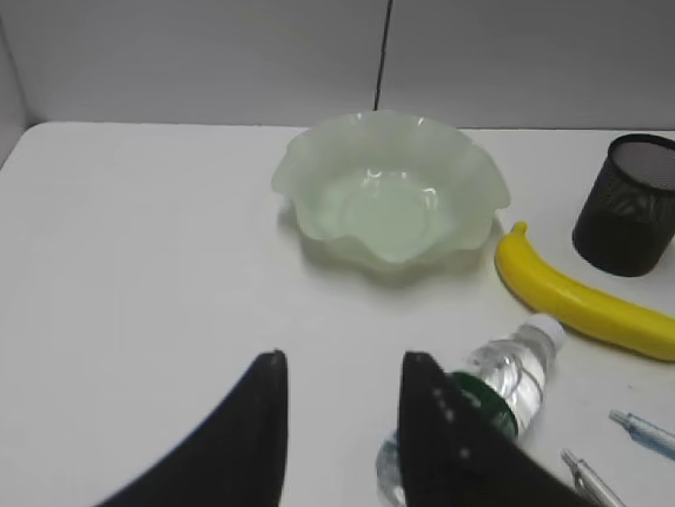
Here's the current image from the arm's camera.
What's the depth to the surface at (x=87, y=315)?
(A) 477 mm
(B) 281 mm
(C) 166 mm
A

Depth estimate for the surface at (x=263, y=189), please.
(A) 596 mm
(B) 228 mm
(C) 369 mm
A

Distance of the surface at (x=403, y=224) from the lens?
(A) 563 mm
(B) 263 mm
A

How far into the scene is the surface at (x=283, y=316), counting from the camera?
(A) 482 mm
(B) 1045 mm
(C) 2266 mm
A

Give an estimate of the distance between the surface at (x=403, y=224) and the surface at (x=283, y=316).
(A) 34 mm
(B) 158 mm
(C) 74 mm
B

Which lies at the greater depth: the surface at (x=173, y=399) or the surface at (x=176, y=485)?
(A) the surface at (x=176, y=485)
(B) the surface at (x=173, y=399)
B

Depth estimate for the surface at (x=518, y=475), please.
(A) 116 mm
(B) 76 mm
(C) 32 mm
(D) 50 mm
B

